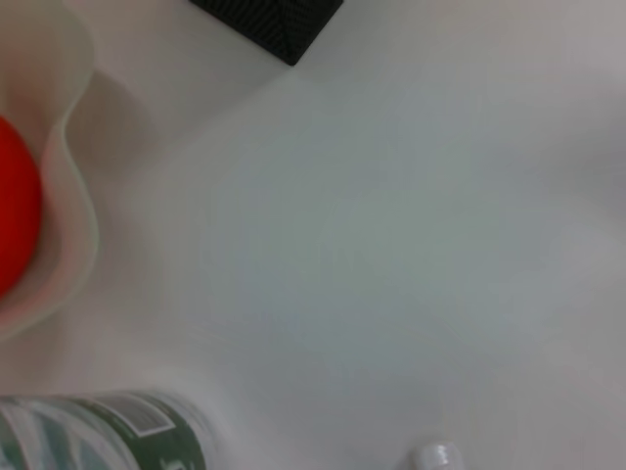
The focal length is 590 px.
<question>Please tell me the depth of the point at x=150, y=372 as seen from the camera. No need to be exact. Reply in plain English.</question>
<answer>9 inches, roughly.</answer>
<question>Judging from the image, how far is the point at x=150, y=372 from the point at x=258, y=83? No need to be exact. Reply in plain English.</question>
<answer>5 inches or so.</answer>
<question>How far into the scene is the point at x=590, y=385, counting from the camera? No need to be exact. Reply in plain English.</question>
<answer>I'd estimate 8 inches.</answer>
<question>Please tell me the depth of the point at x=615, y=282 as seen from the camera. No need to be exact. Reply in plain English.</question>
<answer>Somewhere near 8 inches.</answer>
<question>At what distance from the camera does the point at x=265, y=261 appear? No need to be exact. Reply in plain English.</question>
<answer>Close to 9 inches.</answer>
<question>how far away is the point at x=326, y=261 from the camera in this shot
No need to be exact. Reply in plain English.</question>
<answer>Around 9 inches.</answer>
